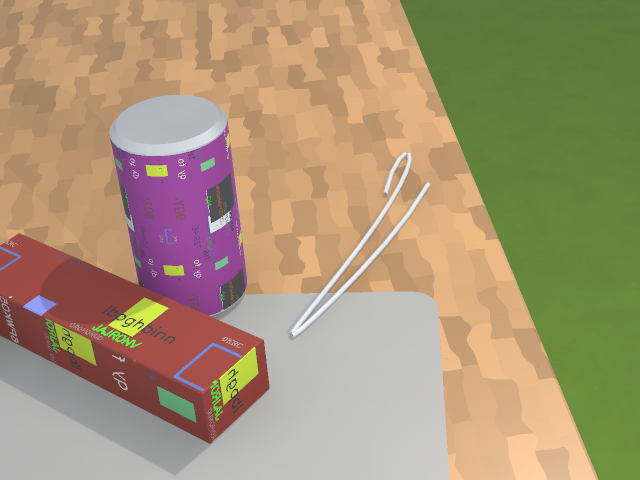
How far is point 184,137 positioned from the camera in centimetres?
58.1

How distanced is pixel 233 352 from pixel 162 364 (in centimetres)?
3.7

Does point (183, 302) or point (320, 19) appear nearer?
point (183, 302)

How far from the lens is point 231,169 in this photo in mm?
614

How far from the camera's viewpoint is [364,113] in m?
0.849

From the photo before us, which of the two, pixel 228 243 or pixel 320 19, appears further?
pixel 320 19

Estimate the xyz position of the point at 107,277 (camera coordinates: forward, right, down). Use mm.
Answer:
(625, -124, 22)

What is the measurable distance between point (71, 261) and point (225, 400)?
0.483ft

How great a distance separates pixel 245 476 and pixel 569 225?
4.284 feet

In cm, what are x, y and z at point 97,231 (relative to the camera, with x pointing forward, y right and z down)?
(73.3, -15.2, -0.6)

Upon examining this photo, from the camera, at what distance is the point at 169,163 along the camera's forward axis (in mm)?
579

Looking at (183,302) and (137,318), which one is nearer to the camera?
(137,318)

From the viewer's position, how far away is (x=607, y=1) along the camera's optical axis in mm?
2500

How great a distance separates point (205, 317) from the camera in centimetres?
58.9

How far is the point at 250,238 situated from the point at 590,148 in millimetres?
1364

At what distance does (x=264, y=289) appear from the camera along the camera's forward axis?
2.190ft

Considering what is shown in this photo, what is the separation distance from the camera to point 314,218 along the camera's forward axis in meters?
0.730

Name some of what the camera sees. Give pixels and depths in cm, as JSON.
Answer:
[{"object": "box", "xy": [129, 339], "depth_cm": 57.7}]
